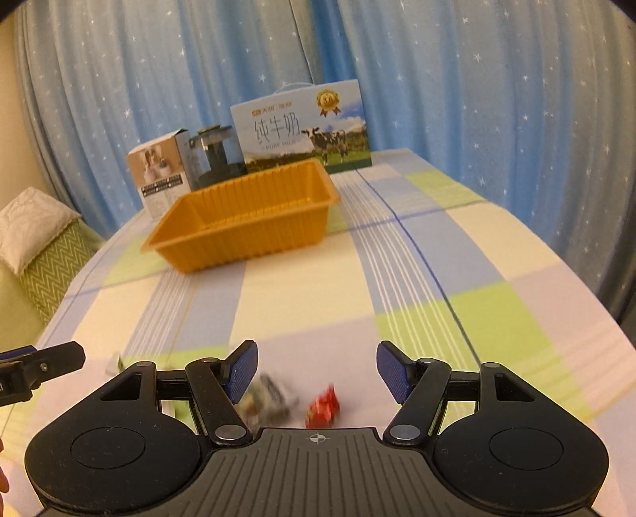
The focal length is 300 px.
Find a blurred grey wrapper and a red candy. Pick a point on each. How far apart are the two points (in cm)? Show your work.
Blurred grey wrapper: pixel (270, 394), depth: about 20.5 cm
Red candy: pixel (323, 406), depth: about 19.1 cm
Difference in the image plane: about 3.9 cm
Depth difference = 20.5 - 19.1 = 1.4 cm
Straight-line distance = sqrt(difference in the image plane^2 + depth difference^2) = sqrt(3.9^2 + 1.4^2) = 4.1 cm
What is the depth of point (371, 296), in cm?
29.9
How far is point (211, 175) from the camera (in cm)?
60.7
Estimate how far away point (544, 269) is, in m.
0.266
